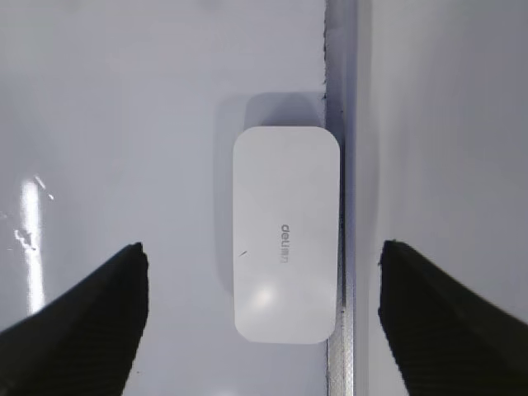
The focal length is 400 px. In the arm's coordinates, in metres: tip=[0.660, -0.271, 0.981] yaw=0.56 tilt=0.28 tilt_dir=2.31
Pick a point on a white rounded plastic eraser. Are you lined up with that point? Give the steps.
White rounded plastic eraser: at (285, 165)
Going straight down, the gripper lands at: (268, 192)
Offset right in the image ≈ 0.011 m
Offset up in the image ≈ 0.017 m
Image right, in the arm's axes = (cos(yaw), sin(yaw)) = (cos(0.56), sin(0.56)) = (0.847, 0.531)
Image up, in the arm's axes = (-sin(yaw), cos(yaw)) = (-0.531, 0.847)
Move = offset right · image right + offset up · image up = 0.011 · (0.847, 0.531) + 0.017 · (-0.531, 0.847) = (0.000, 0.020) m
New position = tip + move = (0.660, -0.271) + (0.000, 0.020) = (0.660, -0.251) m
Distance to move = √(0.000² + 0.020²) = 0.02000 m
Lined up (within 0.02 m)? 0.02000 ≥ 0.02, so no
